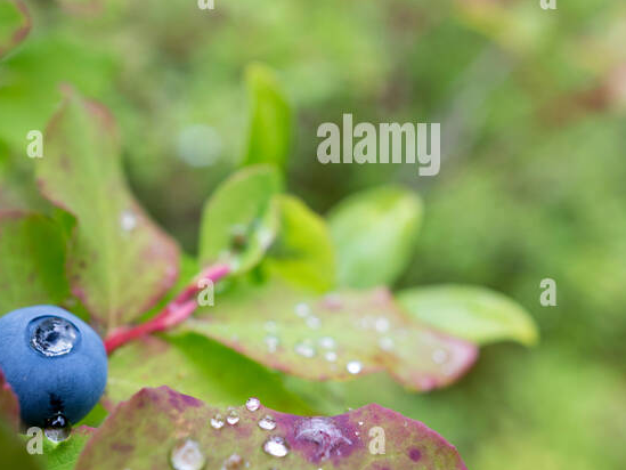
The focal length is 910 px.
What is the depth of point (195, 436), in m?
0.05
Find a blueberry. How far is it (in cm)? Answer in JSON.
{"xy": [46, 363], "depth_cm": 5.7}
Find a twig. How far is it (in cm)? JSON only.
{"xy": [171, 308], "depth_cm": 6.7}
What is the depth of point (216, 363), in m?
0.06
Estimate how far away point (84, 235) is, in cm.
6.4
